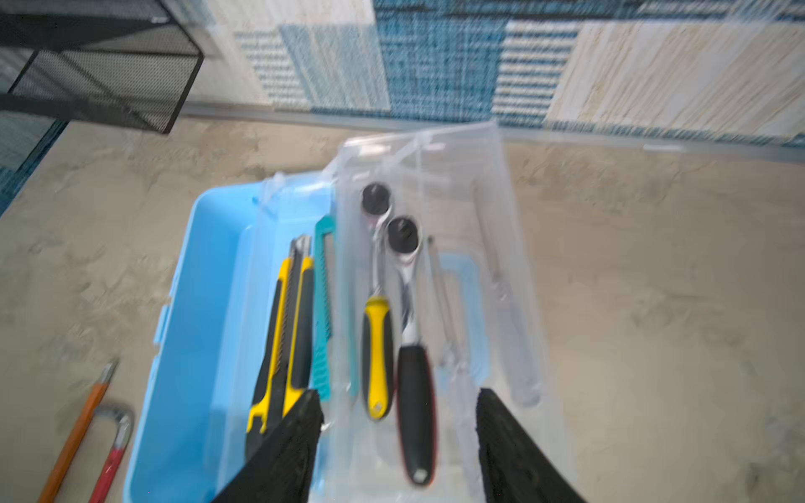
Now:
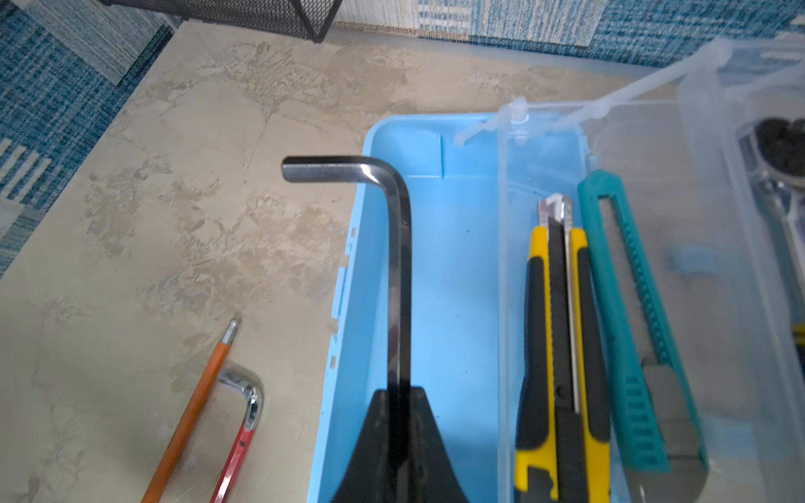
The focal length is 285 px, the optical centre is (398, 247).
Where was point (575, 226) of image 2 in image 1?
[308, 256]
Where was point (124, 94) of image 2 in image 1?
[24, 178]
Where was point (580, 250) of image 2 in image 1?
[305, 271]
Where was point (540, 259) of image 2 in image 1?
[281, 280]
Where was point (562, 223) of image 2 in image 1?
[302, 254]
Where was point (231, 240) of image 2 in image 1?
[113, 296]
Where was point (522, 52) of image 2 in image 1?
[349, 117]
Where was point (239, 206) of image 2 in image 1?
[121, 266]
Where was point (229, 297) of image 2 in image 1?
[109, 344]
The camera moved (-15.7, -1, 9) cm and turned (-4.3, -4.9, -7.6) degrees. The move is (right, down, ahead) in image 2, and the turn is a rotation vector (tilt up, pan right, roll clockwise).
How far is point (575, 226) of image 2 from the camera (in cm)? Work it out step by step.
Same point in image 1: (308, 256)
Lens distortion: small
Corrected for the turn = (308, 256) rotated by (4.3, 4.9, 7.6) degrees = (335, 225)
Parallax in x = 335 - 575 = -240 px
Pixels from centre = 335 - 398 = -63 px
Depth = (focal length · move right - pixels from centre · move ahead) / parallax = (285 · (-15.7) - (-63) · 9) / (-240) = (-4474.5 - (-567)) / (-240) = -3907.5 / (-240) = 16.3 cm
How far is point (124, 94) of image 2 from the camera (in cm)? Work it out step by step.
Same point in image 1: (24, 178)
Lens distortion: small, but non-square pixels can throw off triangulation
Depth ≈ 47.2 cm
